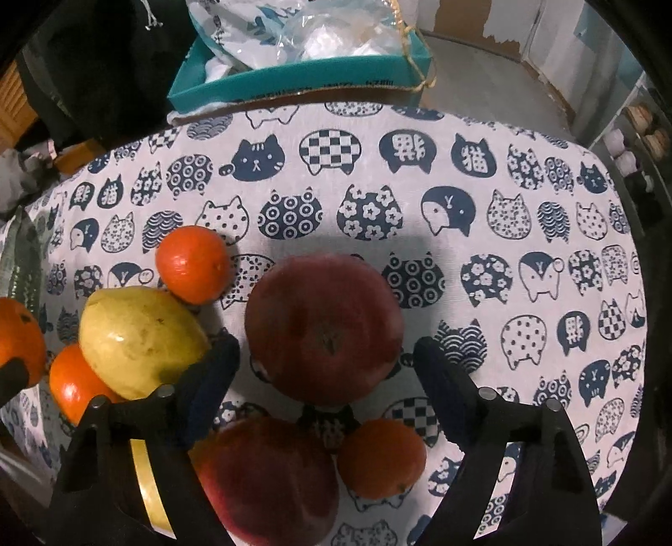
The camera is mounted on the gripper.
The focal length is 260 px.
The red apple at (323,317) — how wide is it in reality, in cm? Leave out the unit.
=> 6.5
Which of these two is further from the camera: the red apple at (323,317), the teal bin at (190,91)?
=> teal bin
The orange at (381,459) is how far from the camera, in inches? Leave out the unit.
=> 3.6
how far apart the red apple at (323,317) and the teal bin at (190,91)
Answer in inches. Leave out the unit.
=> 13.1
